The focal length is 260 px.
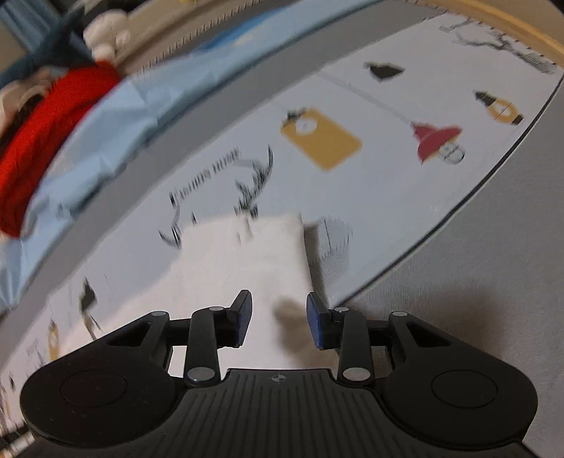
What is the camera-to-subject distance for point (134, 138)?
446mm

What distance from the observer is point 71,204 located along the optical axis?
467 millimetres

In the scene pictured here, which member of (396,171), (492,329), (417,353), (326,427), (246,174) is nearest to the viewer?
(326,427)

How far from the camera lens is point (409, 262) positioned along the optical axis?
0.202m

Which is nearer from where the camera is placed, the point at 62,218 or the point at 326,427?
the point at 326,427

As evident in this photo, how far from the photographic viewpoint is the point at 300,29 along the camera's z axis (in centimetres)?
44.2

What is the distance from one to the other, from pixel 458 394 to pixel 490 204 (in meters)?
0.222

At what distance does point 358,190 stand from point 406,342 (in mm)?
204

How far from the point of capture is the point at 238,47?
433 mm

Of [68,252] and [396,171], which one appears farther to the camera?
[68,252]

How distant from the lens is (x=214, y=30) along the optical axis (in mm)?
694

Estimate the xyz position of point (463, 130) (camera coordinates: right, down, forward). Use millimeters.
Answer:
(209, -125, 229)

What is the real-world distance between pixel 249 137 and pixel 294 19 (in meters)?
0.426

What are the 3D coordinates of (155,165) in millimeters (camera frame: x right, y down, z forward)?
(-237, -137, 433)

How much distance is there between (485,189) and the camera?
0.639 ft

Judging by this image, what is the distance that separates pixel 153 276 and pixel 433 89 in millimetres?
456

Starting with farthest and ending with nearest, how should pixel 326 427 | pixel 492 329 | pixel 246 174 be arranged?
pixel 246 174 > pixel 492 329 > pixel 326 427

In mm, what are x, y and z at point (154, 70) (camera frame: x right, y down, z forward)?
(-260, -341, 403)

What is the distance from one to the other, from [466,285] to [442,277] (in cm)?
2.4

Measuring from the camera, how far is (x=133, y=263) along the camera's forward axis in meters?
0.342

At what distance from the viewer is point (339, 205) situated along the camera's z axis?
252 mm

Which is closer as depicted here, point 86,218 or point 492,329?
point 492,329

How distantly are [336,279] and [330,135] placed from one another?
180mm
